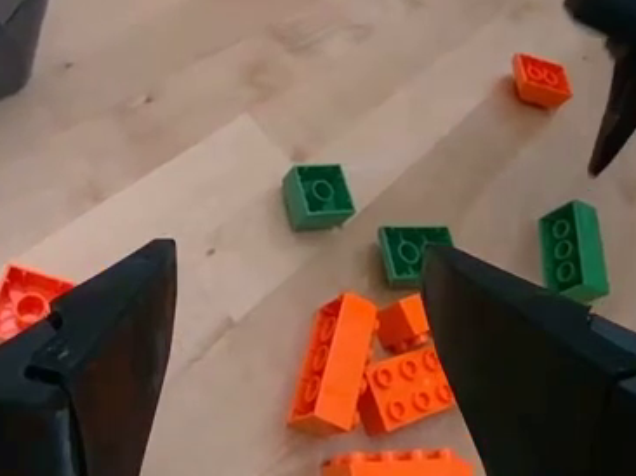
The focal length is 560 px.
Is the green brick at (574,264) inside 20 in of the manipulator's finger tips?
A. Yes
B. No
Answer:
A
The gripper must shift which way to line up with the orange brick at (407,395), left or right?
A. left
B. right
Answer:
B
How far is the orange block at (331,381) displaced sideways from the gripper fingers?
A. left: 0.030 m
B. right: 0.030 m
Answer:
B
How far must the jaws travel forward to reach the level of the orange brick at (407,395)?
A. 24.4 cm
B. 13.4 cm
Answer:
B
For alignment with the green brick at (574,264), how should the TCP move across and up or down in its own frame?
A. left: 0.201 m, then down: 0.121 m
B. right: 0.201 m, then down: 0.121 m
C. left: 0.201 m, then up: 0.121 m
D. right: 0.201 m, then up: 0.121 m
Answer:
B
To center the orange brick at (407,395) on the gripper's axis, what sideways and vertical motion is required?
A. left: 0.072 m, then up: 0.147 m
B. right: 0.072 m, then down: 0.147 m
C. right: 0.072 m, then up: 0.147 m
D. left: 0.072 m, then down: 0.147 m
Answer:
B
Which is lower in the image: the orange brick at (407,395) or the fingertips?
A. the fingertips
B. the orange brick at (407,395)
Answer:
B
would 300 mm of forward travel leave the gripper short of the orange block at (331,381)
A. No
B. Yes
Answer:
A
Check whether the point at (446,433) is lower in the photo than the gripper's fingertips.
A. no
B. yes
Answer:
B
